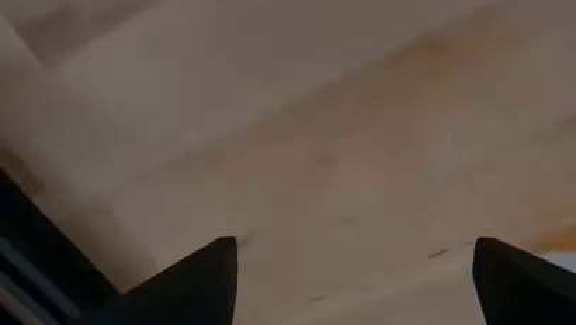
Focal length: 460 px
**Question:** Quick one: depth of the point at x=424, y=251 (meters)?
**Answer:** approx. 0.182m

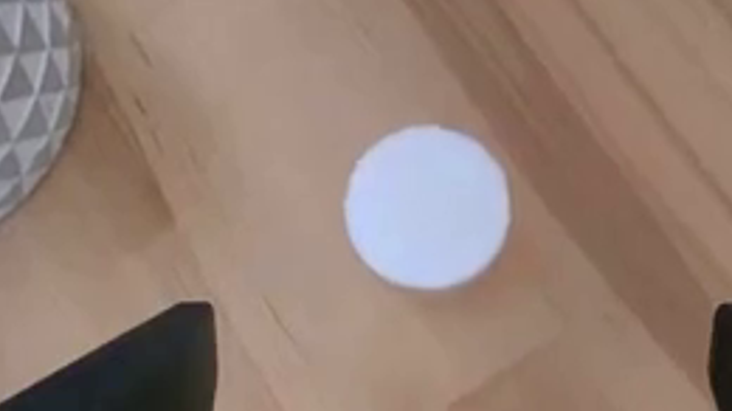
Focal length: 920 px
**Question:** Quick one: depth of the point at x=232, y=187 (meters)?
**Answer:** approx. 0.327m

